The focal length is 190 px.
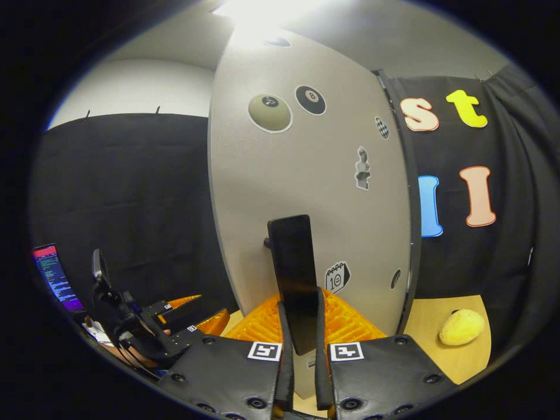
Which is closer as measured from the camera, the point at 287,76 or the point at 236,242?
the point at 236,242

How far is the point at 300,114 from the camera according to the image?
0.549ft

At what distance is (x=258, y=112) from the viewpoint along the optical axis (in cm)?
14.3

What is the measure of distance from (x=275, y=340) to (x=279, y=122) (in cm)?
18.7

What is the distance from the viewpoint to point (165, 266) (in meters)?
0.62

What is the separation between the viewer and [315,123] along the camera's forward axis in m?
0.18

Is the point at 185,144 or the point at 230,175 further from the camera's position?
the point at 185,144

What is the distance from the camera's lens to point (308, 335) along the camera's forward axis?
12.2cm

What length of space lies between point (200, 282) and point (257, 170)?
29.73 inches

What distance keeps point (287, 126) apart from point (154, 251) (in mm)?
725

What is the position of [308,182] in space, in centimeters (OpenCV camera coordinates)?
(2.6, -2.9, 16.9)

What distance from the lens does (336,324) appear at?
0.09m

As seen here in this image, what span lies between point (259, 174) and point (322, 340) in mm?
133

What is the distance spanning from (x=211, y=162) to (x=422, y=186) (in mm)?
819

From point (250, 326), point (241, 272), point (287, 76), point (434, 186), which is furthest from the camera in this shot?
point (434, 186)

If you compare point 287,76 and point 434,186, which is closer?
point 287,76

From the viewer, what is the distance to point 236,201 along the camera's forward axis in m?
0.13

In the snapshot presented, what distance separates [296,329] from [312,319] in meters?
0.02

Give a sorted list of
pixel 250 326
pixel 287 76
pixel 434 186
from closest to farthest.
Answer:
pixel 250 326, pixel 287 76, pixel 434 186

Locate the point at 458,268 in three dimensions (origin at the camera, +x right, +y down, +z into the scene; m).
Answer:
(0.804, 0.304, 0.520)

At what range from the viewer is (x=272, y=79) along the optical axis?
0.15m

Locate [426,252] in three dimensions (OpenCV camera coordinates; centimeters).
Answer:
(65.3, 22.0, 63.0)

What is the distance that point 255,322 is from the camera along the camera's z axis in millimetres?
98
